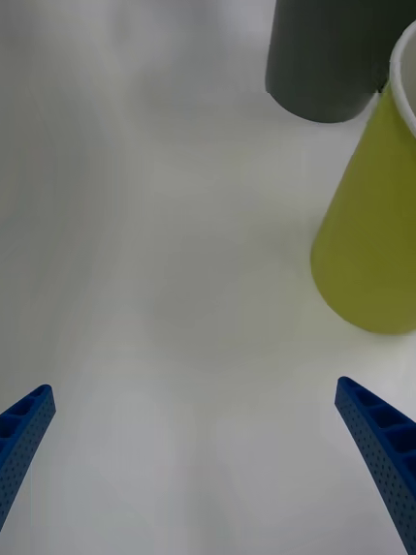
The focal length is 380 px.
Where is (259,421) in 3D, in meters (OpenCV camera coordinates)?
(0.049, 0.139, 0.365)

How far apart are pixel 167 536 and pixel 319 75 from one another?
540 millimetres

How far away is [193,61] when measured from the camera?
0.59 m

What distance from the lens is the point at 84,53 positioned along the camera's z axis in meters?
0.57

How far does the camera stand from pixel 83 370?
1.196 feet

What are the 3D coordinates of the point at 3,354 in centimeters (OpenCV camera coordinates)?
(-19.7, 7.5, 35.9)

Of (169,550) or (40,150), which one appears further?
(40,150)

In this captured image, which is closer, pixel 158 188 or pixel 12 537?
pixel 12 537

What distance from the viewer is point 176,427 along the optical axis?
1.163 ft

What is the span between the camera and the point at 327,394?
383 mm

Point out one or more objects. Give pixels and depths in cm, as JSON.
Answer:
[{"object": "gray bin", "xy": [332, 43], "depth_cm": 45.0}, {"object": "green bin", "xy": [381, 231], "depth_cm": 29.6}]

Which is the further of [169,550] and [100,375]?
[100,375]

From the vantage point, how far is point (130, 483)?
0.33 m

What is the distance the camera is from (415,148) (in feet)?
0.75

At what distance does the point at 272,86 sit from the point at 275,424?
46.7 cm

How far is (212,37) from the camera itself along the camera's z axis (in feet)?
2.05

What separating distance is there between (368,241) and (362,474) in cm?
21.6

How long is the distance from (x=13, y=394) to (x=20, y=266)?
0.14 m
